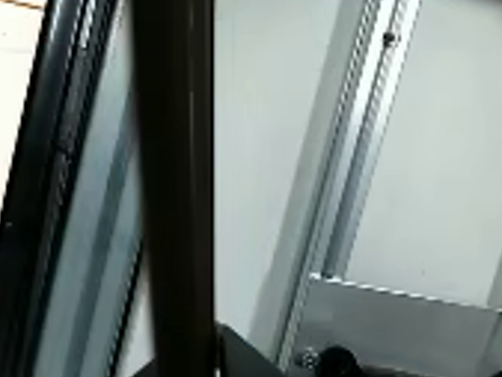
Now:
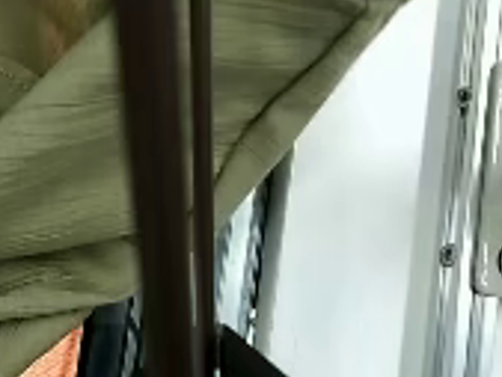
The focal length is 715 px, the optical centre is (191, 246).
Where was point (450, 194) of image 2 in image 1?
out of view
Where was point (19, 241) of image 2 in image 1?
out of view
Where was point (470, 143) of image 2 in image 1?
out of view
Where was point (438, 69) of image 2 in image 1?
out of view
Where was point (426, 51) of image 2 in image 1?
out of view
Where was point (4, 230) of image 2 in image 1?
out of view
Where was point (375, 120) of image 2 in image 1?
out of view
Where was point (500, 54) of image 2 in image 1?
out of view
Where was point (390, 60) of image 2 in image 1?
out of view
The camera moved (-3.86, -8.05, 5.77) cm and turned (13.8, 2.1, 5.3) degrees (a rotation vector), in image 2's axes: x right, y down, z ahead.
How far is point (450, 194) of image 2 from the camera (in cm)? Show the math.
Same point in image 1: out of view, so can't triangulate
Estimated depth: about 30.6 cm
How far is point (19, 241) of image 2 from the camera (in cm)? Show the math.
Same point in image 1: out of view, so can't triangulate
Estimated depth: about 23.1 cm
